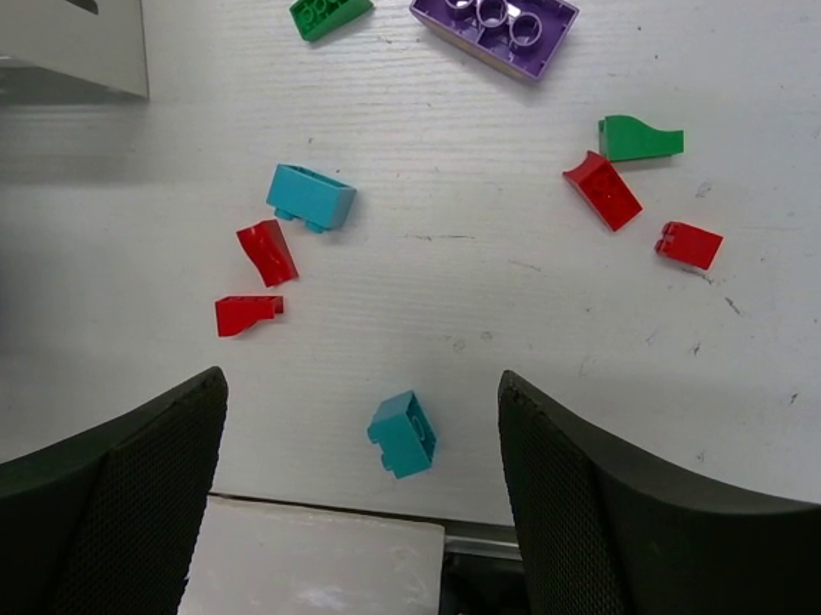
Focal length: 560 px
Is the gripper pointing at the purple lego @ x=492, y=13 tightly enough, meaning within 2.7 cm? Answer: no
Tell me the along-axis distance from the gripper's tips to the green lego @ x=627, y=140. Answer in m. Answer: 0.13 m
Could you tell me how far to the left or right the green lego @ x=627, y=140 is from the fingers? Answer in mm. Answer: right: 111 mm
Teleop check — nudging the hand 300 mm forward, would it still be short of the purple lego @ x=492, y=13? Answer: no
